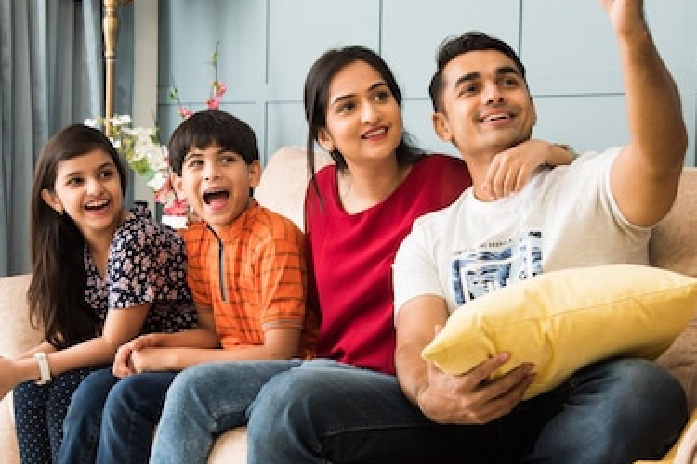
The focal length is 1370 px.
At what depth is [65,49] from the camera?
4.15m

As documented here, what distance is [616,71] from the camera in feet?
9.38

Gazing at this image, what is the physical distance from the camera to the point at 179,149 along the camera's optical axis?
2723 millimetres

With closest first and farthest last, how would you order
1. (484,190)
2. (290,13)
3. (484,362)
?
(484,362)
(484,190)
(290,13)

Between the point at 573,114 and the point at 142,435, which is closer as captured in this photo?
the point at 142,435

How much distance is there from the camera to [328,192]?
8.42ft

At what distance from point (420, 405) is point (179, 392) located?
48cm

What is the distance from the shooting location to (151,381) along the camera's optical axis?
2.47 metres

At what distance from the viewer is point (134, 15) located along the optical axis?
4310mm

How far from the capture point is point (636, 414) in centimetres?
188

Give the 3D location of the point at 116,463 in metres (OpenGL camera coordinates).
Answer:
(-0.41, -0.41, -2.44)

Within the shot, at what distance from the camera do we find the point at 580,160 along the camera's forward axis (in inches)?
86.5

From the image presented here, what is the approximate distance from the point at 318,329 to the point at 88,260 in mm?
587

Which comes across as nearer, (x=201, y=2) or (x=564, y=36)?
(x=564, y=36)

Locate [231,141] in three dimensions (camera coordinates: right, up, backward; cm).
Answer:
(-23, 18, -268)

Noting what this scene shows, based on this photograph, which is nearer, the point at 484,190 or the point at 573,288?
the point at 573,288

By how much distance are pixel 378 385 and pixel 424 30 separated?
4.78 feet

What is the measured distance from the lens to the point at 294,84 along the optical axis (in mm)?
3797

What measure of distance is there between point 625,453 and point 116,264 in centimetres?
121

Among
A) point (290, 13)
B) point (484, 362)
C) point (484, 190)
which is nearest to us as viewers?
point (484, 362)

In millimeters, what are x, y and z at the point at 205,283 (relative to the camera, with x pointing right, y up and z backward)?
(-286, -102, -2733)

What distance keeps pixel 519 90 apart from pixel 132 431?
910 mm

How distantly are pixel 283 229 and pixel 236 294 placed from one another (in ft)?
0.52
